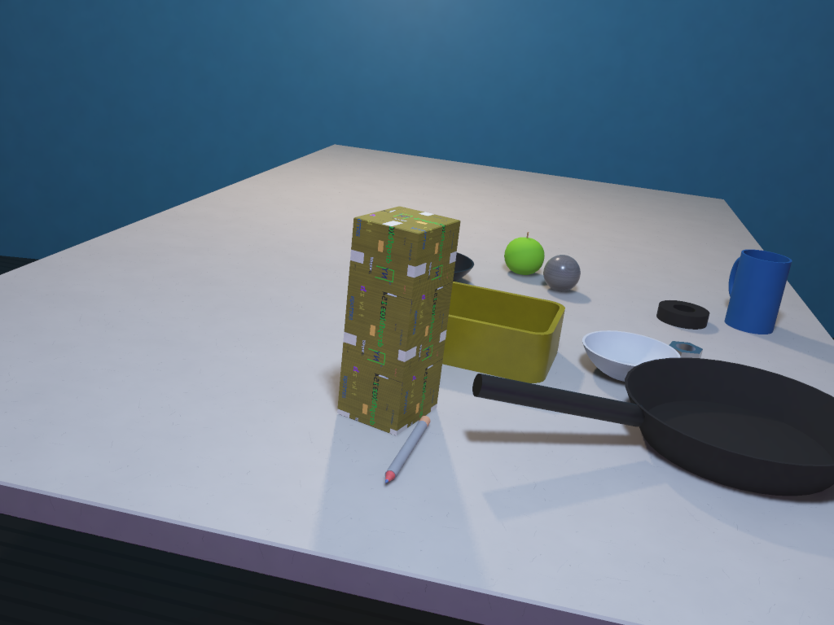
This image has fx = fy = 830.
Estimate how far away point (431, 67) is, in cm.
319.3
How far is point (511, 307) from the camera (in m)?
1.05
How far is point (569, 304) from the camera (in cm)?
123.2
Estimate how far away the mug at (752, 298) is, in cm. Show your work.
Physical size ≈ 12.7 cm
Opposite edges: (743, 331), (765, 251)
Apparent size = √((765 - 743)² + (331 - 251)²) = 83 px
Depth = focal length · physical size / apparent size = 830 · 12.7 / 83 = 127.0 cm
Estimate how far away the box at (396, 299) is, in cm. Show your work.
Physical size ≈ 21.1 cm
Opposite edges: (380, 429), (408, 208)
Apparent size = √((408 - 380)² + (429 - 208)²) = 223 px
Depth = focal length · physical size / apparent size = 830 · 21.1 / 223 = 78.5 cm
